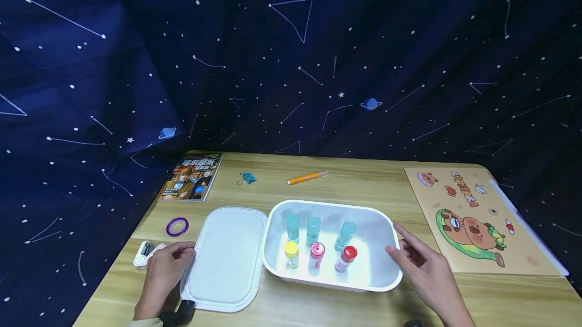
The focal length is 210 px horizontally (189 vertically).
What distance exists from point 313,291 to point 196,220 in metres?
0.346

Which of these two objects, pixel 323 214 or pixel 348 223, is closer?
pixel 348 223

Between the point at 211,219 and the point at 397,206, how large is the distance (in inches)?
19.43

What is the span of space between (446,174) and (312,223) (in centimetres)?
49.4

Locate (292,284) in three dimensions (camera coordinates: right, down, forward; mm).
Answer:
(10, 288, 459)

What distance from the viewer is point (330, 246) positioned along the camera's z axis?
0.512 meters

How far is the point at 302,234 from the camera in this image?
507mm

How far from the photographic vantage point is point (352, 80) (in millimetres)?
498

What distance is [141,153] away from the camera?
0.590m

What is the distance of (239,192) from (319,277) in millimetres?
325

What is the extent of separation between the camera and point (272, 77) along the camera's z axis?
1.548ft

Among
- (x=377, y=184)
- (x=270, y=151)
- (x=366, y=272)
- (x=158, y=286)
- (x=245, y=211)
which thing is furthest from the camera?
(x=270, y=151)

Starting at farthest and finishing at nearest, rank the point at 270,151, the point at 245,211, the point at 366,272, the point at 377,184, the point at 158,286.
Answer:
1. the point at 270,151
2. the point at 377,184
3. the point at 245,211
4. the point at 366,272
5. the point at 158,286

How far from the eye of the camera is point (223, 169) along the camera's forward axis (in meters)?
0.688

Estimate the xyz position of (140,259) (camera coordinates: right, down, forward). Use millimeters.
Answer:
(-329, 237, 476)

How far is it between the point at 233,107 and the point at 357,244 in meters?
0.500

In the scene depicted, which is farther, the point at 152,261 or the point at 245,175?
the point at 245,175

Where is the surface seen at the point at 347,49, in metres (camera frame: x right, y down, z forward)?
(0.119, -0.255, 0.428)

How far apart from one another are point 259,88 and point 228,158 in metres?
0.316

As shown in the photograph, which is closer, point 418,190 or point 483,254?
point 483,254

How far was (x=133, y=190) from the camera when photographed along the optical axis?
0.513 meters

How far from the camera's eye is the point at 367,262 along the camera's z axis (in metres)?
0.480

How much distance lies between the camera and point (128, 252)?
1.676ft
